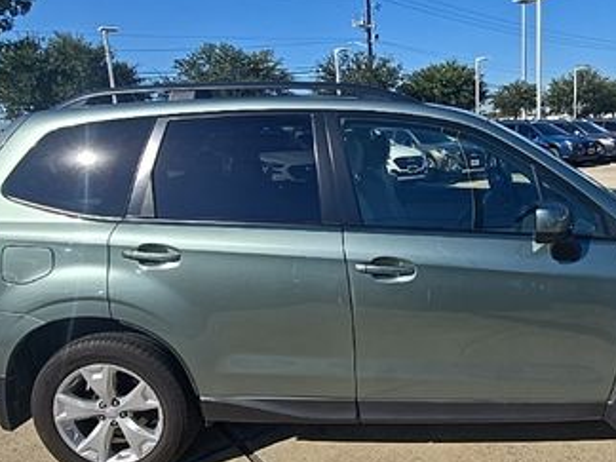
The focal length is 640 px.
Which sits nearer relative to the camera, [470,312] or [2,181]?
[470,312]

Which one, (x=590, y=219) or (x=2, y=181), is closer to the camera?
(x=590, y=219)

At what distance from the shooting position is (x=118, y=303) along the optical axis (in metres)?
3.12

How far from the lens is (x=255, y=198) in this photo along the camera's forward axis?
3.06 meters

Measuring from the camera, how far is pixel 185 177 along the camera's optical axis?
3149 millimetres

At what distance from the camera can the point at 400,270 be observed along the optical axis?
2824 mm

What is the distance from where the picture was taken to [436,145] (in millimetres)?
3162

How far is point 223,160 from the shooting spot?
10.3 feet

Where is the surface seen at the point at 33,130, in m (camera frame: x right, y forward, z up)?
(-1.32, 3.41, 0.50)

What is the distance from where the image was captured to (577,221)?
2789 millimetres

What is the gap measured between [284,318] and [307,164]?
2.37 feet

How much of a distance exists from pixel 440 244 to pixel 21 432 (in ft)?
8.90

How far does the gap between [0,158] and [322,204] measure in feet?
5.34

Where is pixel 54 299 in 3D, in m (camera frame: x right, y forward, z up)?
(-1.15, 3.20, -0.32)

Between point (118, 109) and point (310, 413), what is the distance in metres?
1.75

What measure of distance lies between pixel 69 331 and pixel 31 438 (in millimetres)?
986

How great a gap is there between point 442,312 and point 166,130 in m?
1.57

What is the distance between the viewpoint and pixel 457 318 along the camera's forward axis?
9.23 ft

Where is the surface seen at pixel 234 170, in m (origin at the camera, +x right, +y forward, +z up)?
(-0.33, 3.11, 0.29)

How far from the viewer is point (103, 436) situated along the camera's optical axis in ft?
10.8
